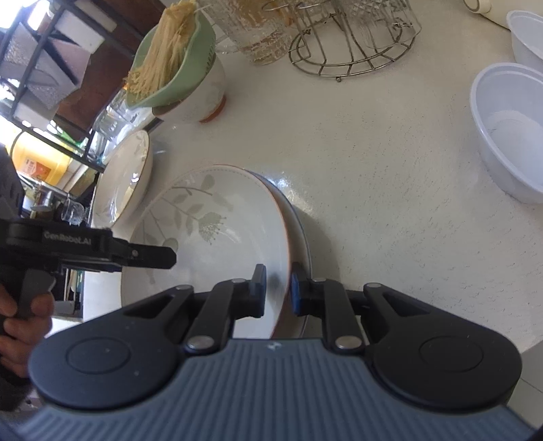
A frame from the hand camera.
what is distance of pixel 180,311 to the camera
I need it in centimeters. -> ~7.2cm
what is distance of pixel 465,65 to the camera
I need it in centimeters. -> ~17.3cm
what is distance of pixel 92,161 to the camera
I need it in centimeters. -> ~45.6cm
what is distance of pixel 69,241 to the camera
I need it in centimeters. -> ~12.0cm
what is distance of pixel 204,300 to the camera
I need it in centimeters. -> ~8.5cm
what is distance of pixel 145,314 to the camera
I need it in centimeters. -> ~6.8cm
